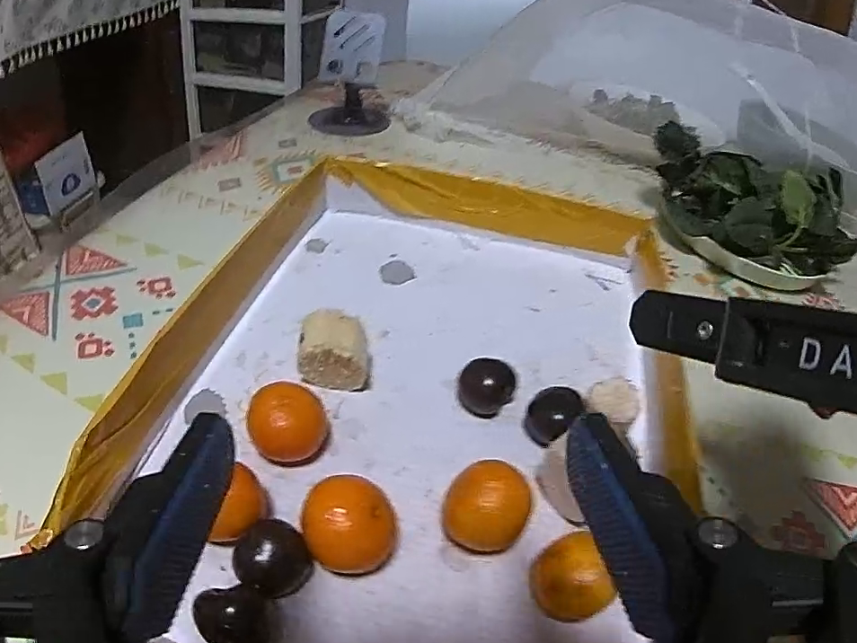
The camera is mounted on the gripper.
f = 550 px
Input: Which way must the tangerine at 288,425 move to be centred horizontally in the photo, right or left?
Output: right
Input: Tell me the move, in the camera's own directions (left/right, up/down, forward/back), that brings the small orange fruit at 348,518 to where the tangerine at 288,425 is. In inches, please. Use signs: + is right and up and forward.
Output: [-1.1, 0.9, 1.6]
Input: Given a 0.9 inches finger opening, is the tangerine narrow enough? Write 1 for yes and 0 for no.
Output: 0
